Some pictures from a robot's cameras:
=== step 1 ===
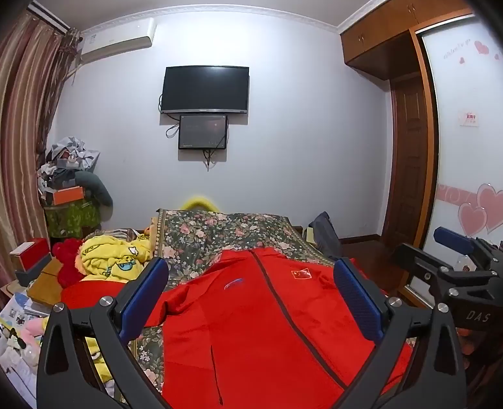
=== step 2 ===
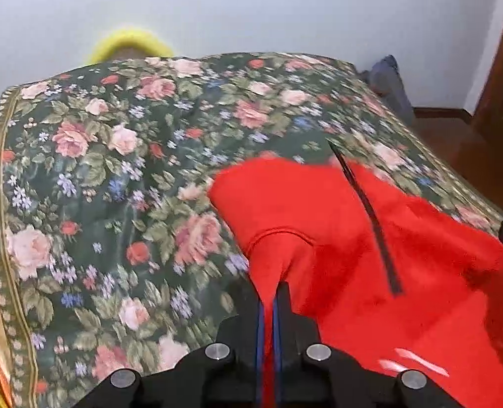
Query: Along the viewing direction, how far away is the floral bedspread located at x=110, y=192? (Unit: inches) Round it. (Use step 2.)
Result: 13 in
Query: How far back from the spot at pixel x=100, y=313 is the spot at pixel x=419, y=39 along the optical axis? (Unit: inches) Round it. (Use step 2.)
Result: 38 in
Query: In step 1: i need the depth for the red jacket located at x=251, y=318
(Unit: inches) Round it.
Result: 15 in
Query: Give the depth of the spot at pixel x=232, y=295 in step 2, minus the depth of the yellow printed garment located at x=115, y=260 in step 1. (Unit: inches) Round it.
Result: -10 in
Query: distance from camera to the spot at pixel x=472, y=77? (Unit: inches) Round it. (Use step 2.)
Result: 60 in
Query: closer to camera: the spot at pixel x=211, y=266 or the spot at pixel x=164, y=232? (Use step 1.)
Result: the spot at pixel x=211, y=266
